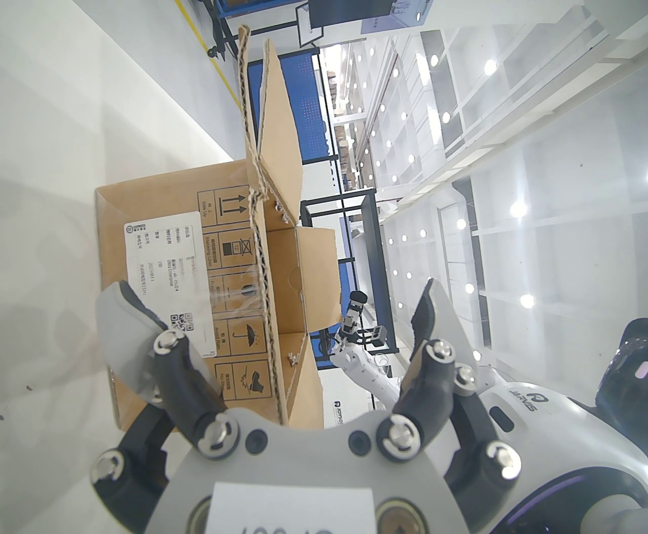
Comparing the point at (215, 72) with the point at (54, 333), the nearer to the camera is the point at (54, 333).
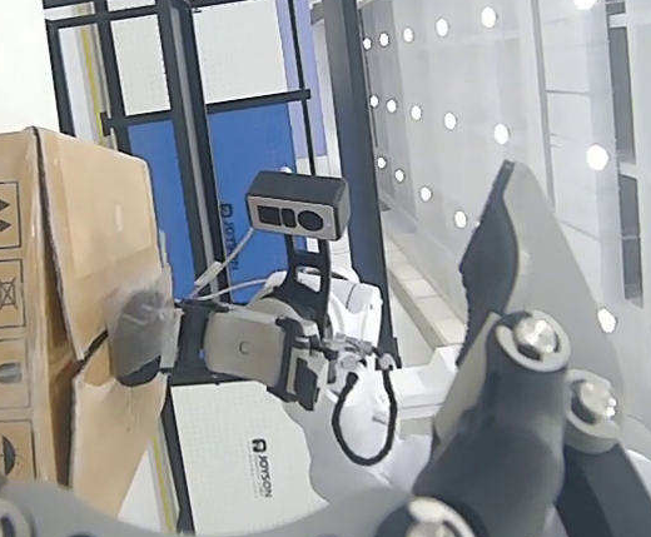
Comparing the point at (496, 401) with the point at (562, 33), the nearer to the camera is the point at (496, 401).
